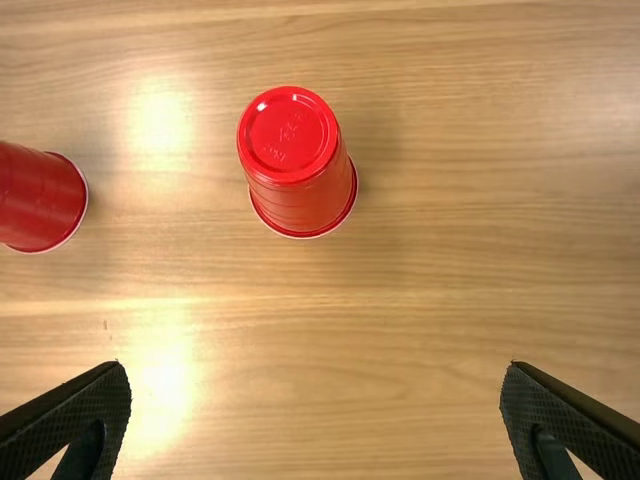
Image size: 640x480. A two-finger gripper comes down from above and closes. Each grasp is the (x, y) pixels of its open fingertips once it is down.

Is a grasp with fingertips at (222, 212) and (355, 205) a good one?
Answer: No

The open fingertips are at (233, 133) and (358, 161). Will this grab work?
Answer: Yes

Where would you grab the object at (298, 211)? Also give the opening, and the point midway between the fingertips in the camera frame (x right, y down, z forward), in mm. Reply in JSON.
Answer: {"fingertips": [[234, 184], [356, 149]], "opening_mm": 85, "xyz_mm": [-12, -50, 261]}

